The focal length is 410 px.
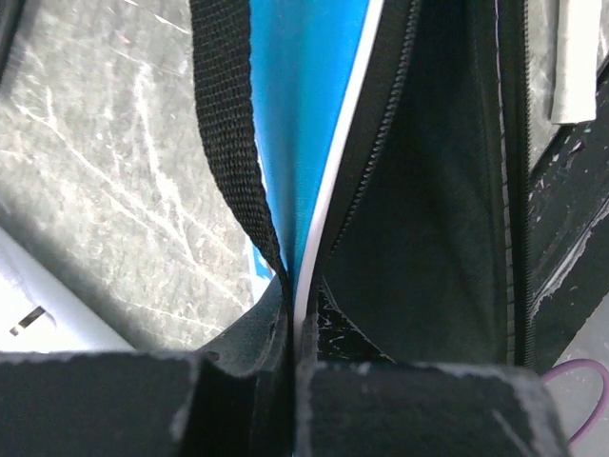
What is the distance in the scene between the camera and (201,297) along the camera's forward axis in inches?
14.39

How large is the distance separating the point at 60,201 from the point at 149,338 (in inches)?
5.51

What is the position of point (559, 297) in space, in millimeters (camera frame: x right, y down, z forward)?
(230, 62, 359)

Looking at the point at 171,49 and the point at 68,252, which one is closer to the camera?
the point at 171,49

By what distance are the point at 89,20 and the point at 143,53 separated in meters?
0.043

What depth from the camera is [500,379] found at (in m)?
0.033

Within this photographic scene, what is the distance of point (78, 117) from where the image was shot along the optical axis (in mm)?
324

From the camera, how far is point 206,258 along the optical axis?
355 mm

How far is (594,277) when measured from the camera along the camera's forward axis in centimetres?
35.4

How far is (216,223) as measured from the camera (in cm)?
34.7

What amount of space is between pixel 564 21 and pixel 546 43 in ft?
0.061

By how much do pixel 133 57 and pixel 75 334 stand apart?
217 millimetres

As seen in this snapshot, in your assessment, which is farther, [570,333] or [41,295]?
[570,333]

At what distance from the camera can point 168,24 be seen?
0.305 metres

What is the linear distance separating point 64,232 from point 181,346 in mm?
140

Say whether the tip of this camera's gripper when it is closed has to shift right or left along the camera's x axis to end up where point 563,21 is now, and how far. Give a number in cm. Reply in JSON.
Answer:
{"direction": "right", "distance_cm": 19.6}

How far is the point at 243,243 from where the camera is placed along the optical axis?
35.2 centimetres

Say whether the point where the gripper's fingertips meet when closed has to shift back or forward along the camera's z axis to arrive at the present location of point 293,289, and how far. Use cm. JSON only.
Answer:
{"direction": "back", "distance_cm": 5.0}

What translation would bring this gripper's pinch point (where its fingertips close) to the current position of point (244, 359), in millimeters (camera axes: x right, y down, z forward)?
(-11, 5, -75)

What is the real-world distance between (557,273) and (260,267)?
26.3cm

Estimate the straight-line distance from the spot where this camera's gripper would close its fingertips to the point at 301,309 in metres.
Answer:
0.047

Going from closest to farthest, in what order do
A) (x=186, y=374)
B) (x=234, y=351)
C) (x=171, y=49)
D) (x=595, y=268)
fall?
(x=186, y=374)
(x=234, y=351)
(x=171, y=49)
(x=595, y=268)

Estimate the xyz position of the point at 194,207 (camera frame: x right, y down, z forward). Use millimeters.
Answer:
(-90, -18, 343)

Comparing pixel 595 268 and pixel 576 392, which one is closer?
pixel 595 268

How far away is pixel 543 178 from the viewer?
13.18 inches

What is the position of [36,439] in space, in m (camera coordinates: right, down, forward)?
(-0.020, 0.016, 0.031)

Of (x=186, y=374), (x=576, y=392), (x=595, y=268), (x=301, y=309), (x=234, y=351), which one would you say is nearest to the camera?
(x=186, y=374)
